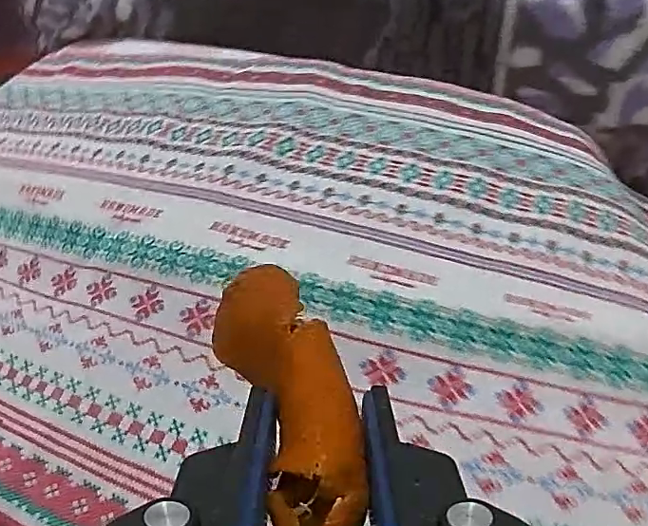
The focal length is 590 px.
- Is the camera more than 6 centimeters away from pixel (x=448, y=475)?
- yes
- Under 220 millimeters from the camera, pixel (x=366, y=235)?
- no
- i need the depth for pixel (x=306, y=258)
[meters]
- About 0.272 meters.
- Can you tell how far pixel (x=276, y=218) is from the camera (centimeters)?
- 29.1 centimeters.
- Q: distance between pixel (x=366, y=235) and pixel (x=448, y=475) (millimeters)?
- 200 millimeters or so.
